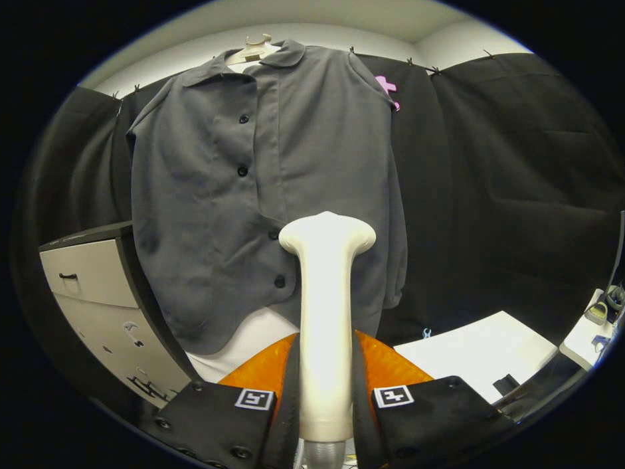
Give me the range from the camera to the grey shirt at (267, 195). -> approx. 28.3cm
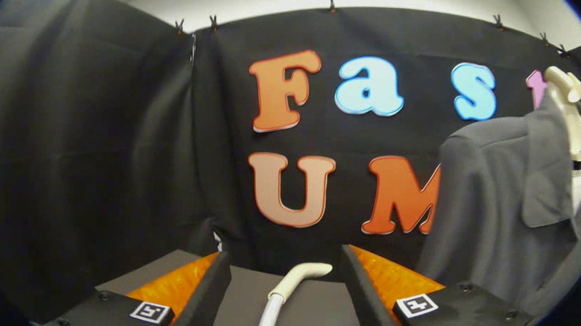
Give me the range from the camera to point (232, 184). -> approx. 100.6cm
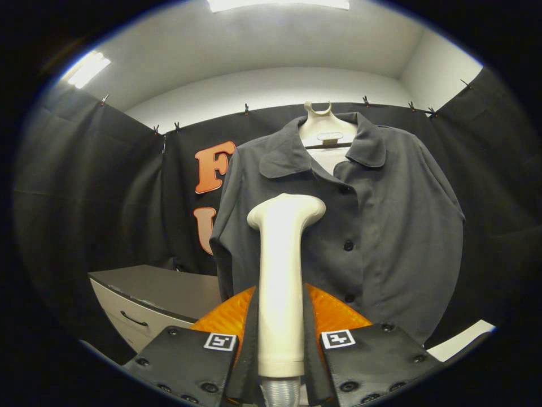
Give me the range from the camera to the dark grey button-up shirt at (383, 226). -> approx. 24.1cm
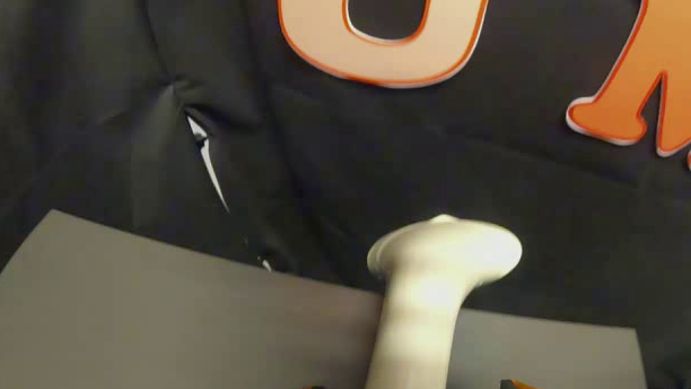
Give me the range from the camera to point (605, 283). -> approx. 57.4cm
